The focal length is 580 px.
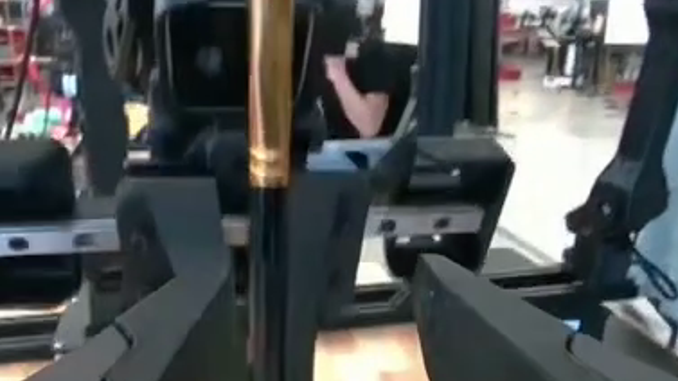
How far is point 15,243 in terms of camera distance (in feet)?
0.561

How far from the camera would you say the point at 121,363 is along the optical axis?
0.063m

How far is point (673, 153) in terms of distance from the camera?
7.221 feet

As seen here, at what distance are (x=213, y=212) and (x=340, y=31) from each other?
0.227 feet

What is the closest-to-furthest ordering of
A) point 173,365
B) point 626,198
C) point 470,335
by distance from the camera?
point 173,365, point 470,335, point 626,198

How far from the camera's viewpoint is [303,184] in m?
0.172

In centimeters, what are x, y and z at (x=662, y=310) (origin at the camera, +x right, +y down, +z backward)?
(118.4, 44.1, -227.4)

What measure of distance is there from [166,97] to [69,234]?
0.173ft

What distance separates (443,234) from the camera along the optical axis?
0.218 m

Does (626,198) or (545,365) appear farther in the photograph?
(626,198)

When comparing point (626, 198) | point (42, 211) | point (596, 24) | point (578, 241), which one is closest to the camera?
point (42, 211)

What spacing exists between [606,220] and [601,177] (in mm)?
53

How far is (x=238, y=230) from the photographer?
185 mm

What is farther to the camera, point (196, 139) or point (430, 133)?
point (430, 133)

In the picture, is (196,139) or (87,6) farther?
(87,6)

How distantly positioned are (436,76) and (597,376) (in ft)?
1.949

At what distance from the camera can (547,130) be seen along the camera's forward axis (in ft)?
17.826

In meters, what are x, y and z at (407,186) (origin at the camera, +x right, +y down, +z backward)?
(0.023, -0.002, -0.205)

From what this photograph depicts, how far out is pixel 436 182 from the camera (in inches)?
8.07

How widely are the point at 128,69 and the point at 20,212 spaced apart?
0.143 m

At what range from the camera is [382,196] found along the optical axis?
0.666 feet

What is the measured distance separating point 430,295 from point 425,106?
0.567m

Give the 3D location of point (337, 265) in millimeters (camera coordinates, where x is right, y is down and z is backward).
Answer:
(-1, 24, -185)
